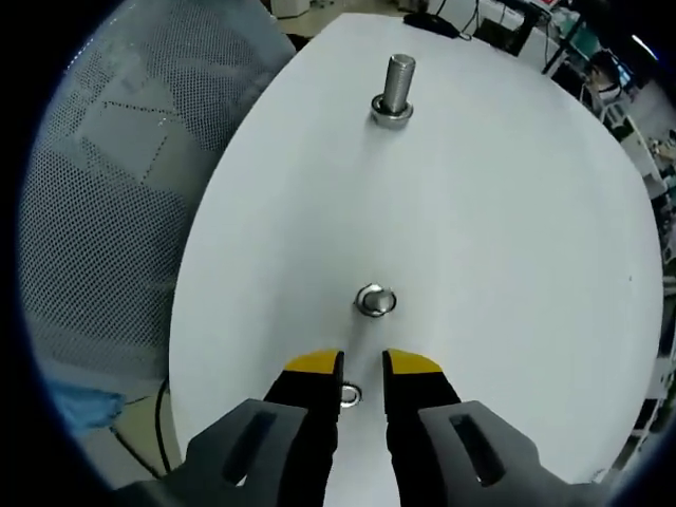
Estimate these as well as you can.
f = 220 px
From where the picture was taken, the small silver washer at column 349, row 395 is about 12.7 cm away.
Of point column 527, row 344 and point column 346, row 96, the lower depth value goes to point column 527, row 344.
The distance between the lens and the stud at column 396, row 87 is 13.2 cm.
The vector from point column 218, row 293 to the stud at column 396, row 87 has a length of 20.4 cm.
